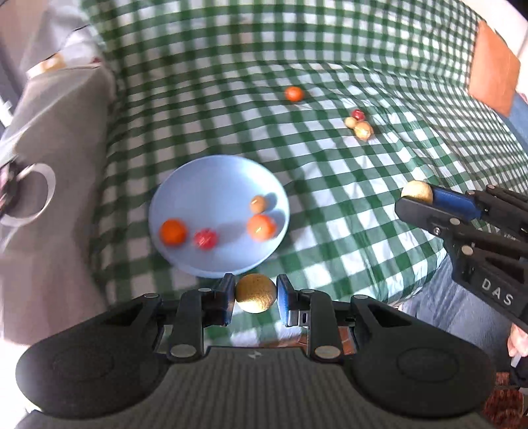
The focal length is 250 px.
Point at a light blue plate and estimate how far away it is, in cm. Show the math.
Position in the image: (211, 191)
Opposite edges: (149, 230), (288, 201)
Size in pixels = √((288 - 149)² + (230 - 201)²) = 142 px
Actual size ≈ 19.5 cm
Depth = focal length · actual size / size in pixels = 250 · 19.5 / 142 = 34.3 cm
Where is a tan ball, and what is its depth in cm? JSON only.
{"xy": [255, 292], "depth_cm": 13.3}
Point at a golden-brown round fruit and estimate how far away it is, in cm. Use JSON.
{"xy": [257, 204], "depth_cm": 34.4}
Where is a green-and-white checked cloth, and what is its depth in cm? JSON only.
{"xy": [204, 72], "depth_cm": 52.4}
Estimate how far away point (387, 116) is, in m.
0.495
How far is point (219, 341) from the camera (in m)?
0.278
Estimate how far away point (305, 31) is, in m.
0.511
